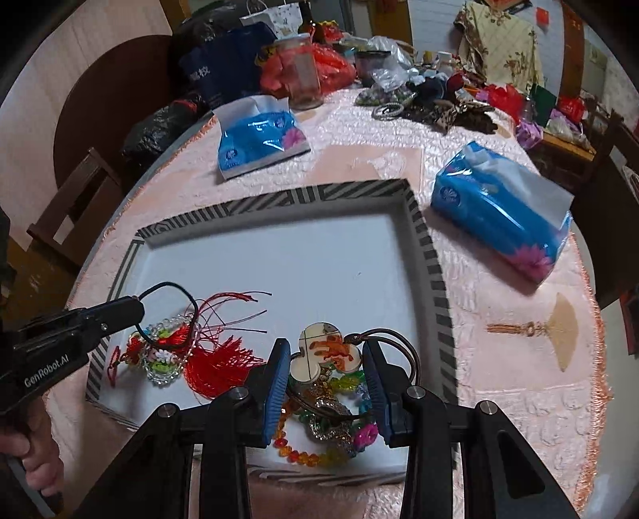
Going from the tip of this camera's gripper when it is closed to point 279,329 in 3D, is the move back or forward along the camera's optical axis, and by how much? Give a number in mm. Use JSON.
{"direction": "forward", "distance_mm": 59}

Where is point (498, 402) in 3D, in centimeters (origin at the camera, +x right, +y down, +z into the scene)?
(12.7, 8.5, 12.7)

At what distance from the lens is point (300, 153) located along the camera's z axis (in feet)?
1.05

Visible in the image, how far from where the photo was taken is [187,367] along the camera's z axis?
18.3cm

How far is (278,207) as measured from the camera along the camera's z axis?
23.4 centimetres

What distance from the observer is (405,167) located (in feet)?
0.87

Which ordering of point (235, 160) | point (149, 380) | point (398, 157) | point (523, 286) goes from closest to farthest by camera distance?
1. point (523, 286)
2. point (149, 380)
3. point (398, 157)
4. point (235, 160)

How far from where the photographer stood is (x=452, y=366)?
0.12 meters

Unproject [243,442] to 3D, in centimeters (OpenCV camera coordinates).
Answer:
(-2.4, 5.0, 6.2)

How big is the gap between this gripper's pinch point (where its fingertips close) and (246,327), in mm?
91

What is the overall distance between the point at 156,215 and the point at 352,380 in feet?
1.25

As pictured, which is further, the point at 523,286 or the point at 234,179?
the point at 234,179

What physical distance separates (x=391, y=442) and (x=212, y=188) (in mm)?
371

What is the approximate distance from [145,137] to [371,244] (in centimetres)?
81.8

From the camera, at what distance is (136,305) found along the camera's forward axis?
0.14 m

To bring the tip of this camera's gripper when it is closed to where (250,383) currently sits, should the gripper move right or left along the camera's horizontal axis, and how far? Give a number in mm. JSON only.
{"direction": "left", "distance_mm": 28}

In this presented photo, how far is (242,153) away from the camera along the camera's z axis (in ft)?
0.99

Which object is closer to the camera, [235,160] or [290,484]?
[290,484]

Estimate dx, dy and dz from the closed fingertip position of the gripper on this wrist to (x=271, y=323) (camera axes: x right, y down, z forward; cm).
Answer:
(-4.1, -0.4, 6.3)

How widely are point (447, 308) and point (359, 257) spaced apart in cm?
9.2

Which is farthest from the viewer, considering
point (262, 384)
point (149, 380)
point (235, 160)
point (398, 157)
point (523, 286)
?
point (235, 160)

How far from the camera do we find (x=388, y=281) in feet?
0.63

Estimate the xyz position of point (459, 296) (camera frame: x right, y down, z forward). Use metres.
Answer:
(0.110, 0.011, 0.174)

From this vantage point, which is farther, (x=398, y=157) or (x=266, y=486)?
(x=398, y=157)

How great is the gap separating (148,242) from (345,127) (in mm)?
348

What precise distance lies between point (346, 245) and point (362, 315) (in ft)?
0.22

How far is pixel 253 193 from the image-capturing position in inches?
11.40
